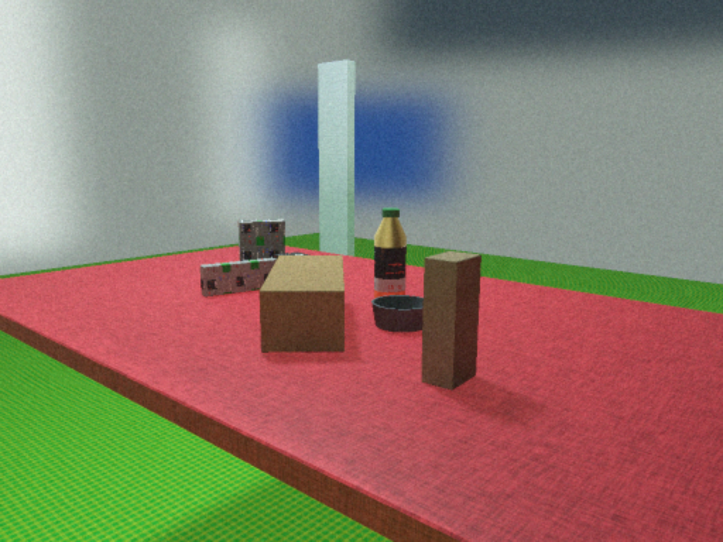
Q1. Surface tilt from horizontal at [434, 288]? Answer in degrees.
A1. 90

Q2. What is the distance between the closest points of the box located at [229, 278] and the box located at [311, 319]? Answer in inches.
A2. 3.9

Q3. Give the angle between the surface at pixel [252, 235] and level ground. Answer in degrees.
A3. 90

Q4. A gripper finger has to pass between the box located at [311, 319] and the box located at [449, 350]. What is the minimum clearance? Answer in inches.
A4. 5.0

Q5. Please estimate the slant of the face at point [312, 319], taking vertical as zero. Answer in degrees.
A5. 0

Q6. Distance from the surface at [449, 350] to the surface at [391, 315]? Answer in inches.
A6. 8.2

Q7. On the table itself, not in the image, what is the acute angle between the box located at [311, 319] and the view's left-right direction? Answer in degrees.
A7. 88

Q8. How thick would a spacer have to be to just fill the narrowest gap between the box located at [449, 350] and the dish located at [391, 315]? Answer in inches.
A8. 5.4

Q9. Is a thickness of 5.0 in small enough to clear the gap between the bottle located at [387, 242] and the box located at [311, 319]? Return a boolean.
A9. false

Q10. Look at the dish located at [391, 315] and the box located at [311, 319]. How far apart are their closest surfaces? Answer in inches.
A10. 1.6

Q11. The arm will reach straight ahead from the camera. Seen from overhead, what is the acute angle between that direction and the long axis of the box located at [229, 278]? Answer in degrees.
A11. 56

